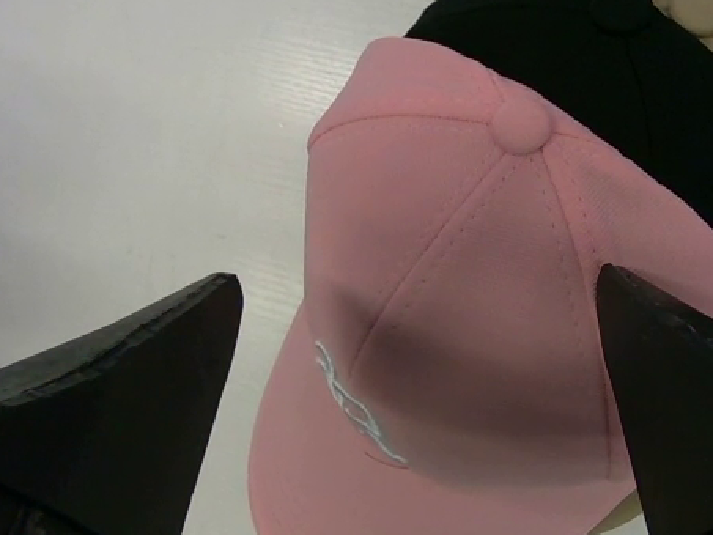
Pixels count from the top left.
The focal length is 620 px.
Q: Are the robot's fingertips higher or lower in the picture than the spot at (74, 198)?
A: lower
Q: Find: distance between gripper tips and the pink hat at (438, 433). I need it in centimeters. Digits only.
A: 6.1
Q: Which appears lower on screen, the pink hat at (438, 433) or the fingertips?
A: the pink hat at (438, 433)
